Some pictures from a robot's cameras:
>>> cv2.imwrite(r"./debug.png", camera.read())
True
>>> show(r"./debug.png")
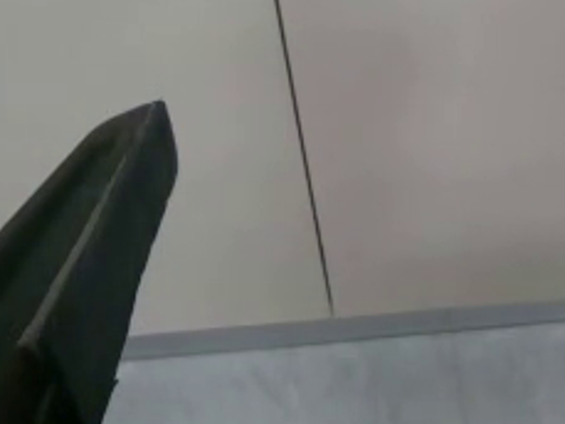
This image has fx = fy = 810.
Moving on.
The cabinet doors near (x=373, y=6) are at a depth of 21.3 inches.
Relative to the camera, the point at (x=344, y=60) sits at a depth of 22.6 inches.
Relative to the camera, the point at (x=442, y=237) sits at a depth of 27.7 inches.
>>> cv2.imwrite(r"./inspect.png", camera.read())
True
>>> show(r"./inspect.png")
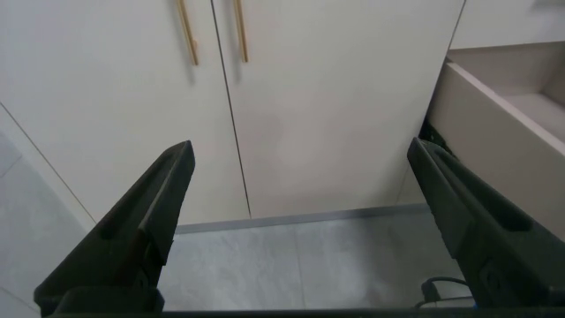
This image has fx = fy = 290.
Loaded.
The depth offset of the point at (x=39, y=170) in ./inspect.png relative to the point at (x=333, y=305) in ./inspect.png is -4.4 inches.
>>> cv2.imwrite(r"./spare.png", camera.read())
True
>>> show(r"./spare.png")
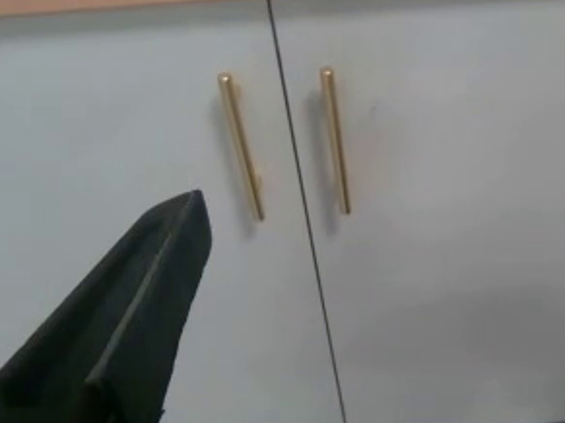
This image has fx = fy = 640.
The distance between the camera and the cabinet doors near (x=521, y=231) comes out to 24.5 inches.
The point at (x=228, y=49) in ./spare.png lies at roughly 20.1 inches from the camera.
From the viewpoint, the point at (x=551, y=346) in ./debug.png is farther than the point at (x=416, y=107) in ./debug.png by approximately 9.2 inches.
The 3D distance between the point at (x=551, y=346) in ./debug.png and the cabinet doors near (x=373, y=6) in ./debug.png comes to 18.4 inches.
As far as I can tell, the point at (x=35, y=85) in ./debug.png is 23.5 inches from the camera.
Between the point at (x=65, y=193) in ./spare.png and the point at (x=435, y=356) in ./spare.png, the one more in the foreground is the point at (x=65, y=193) in ./spare.png.
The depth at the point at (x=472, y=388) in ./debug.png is 32.3 inches.
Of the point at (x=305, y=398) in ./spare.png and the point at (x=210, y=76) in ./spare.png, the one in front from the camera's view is the point at (x=210, y=76) in ./spare.png.
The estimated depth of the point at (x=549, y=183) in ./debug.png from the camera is 25.8 inches.
